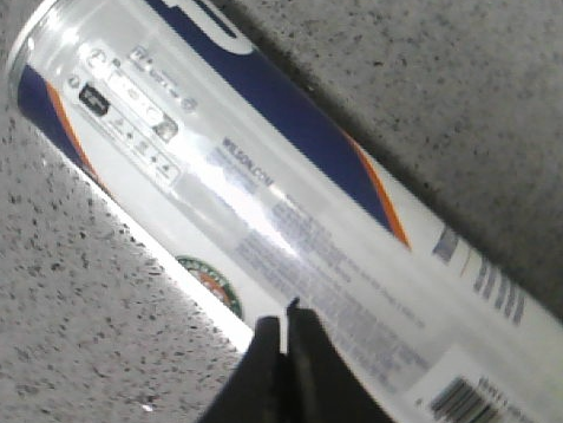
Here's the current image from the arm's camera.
Q1. Can you tell how far pixel x=301, y=392 is from the camera?
A1. 3.4 inches from the camera.

Q2. If I'm looking through this camera, how far away is pixel x=170, y=30?
A2. Estimated at 6.9 inches.

Q3. how far is it pixel x=301, y=392 to pixel x=323, y=311
A3. It comes to 3.4 inches.

Q4. How much extra depth does pixel x=116, y=416 have over pixel x=323, y=311?
A4. 3.1 inches.

Q5. What is the distance between pixel x=478, y=285 and pixel x=358, y=140, measured point to point?
A5. It's about 3.5 inches.

